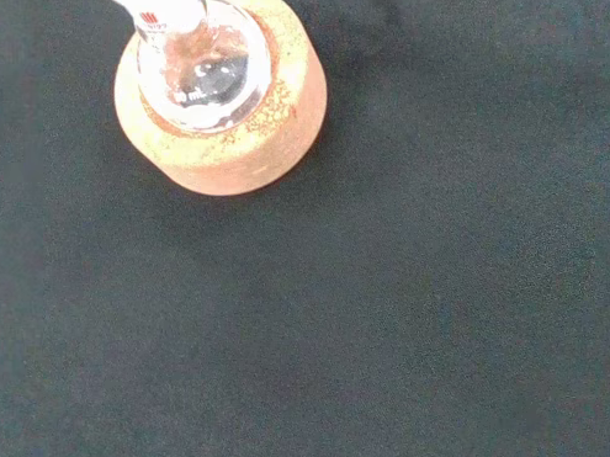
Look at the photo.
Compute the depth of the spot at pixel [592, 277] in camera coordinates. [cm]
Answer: Approximately 25.9 centimetres.
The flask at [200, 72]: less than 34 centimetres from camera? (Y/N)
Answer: Y.
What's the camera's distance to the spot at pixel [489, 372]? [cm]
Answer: Approximately 25.8 centimetres.
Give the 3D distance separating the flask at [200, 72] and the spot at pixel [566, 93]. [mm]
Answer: Approximately 134 millimetres.
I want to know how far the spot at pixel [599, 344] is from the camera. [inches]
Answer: Approximately 9.9 inches.
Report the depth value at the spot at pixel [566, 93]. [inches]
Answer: Approximately 11.1 inches.
